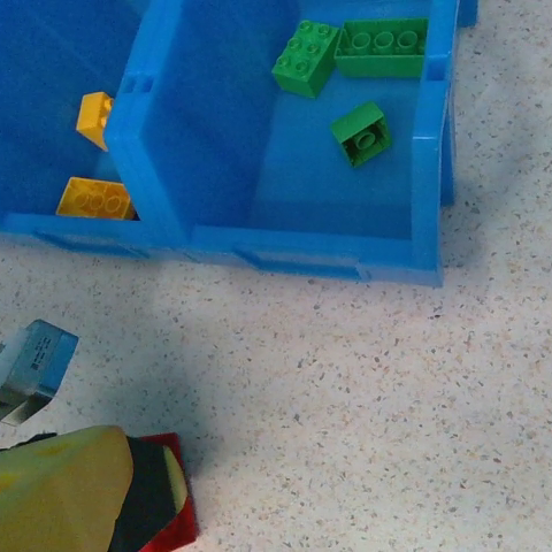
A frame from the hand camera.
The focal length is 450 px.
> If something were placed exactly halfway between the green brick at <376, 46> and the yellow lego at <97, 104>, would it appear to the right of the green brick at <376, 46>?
no
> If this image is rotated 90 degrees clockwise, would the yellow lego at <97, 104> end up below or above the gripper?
above
